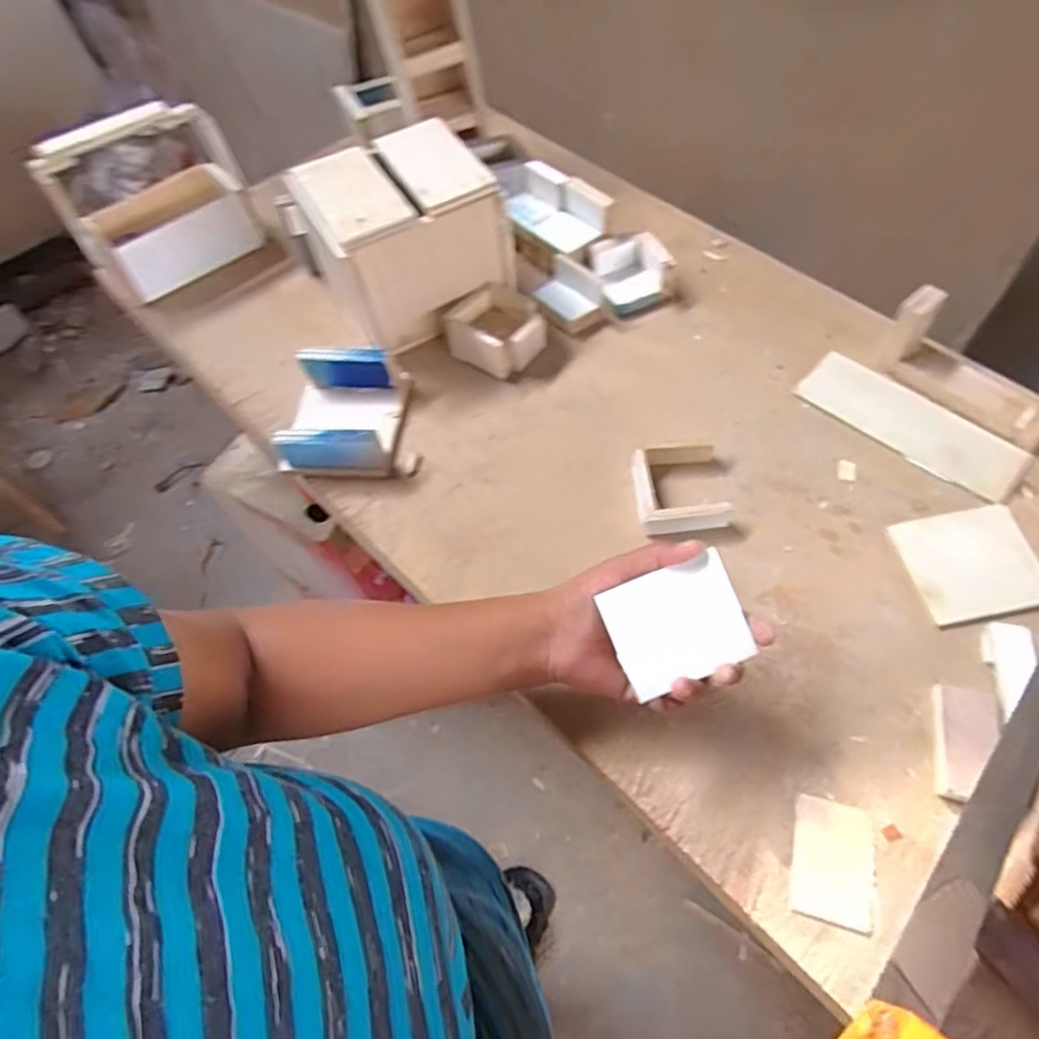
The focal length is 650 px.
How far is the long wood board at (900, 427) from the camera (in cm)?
59.4
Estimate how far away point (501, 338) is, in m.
0.63
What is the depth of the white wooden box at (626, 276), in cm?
68.6
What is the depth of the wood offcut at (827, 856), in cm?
42.8
